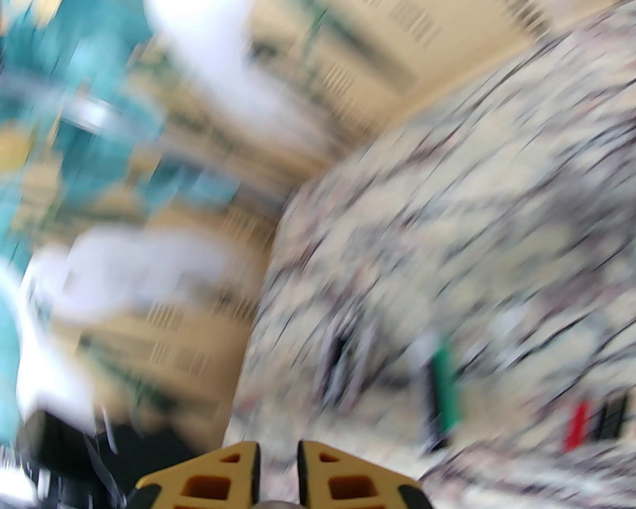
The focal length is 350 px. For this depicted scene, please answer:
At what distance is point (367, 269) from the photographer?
52.1 centimetres

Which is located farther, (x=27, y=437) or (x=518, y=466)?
(x=518, y=466)

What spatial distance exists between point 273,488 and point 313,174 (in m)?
0.691

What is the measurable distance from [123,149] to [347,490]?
2.943 feet

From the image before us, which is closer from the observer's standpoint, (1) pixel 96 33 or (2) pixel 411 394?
(2) pixel 411 394

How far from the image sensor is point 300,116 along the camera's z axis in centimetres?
66.7

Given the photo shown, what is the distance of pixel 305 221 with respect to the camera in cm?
76.4

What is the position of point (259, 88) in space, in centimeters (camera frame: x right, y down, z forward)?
(-10.6, -32.0, 61.2)

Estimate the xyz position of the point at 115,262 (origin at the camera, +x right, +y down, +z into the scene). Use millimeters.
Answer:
(-453, 17, 692)

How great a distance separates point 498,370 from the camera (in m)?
0.286

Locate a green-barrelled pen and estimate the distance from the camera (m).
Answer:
(443,380), 0.322 m

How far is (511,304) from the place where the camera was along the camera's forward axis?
305 millimetres

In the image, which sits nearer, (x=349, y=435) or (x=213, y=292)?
(x=349, y=435)

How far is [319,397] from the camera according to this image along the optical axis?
0.489 m

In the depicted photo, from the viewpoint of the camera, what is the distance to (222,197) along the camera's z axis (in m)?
0.882

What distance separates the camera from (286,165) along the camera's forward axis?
0.830 meters

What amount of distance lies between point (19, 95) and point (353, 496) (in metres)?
1.062

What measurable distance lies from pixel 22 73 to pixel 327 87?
2.588 feet
